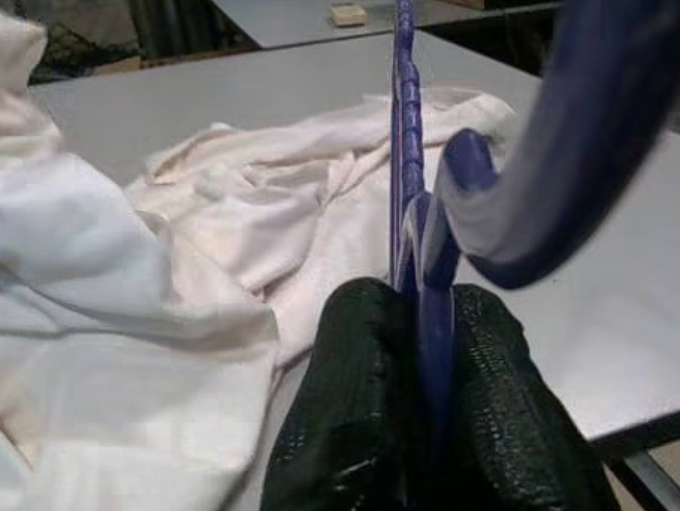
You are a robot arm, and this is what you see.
Measured from the camera, the closer of point 369,141 and point 257,384 is point 257,384.
The distance between the lens and point 230,259 is 0.272 m.
The distance from the camera to point 202,156 is 0.432 m.
